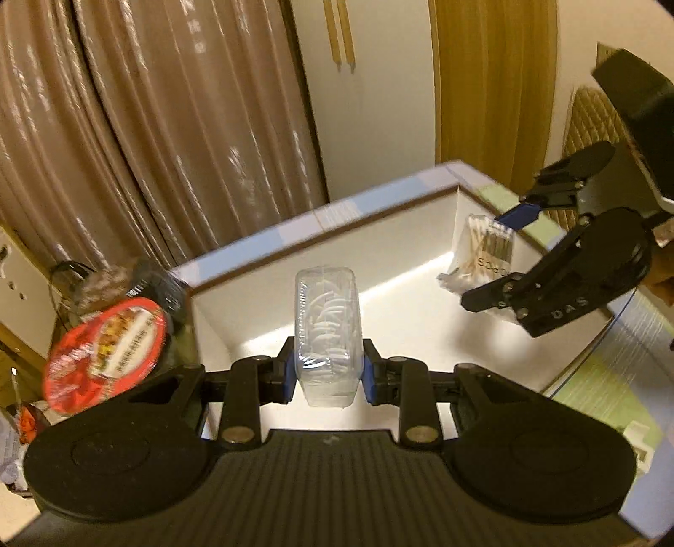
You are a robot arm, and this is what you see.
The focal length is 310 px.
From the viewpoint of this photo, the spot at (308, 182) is 4.7 ft away.
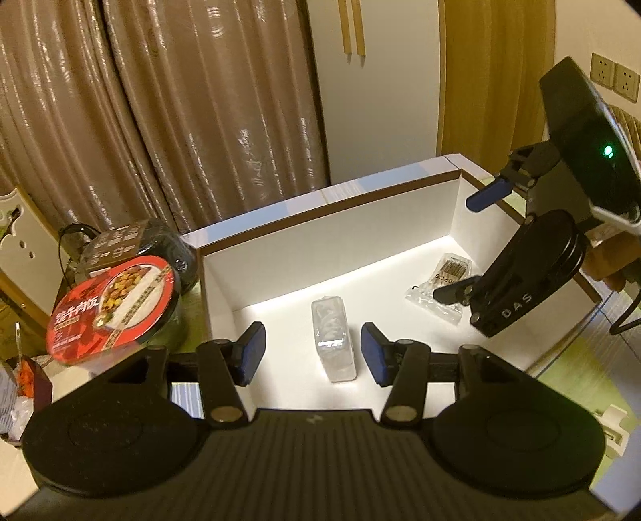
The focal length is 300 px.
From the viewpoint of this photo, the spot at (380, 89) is 2.5 ft away.
